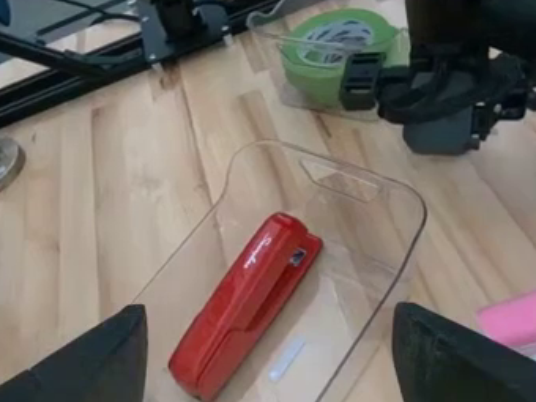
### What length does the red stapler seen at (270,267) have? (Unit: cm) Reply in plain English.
The physical length of the red stapler seen at (270,267) comes to roughly 16.9 cm.

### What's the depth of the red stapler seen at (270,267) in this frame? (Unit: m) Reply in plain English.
Relative to the camera, the red stapler seen at (270,267) sits at a depth of 0.423 m.

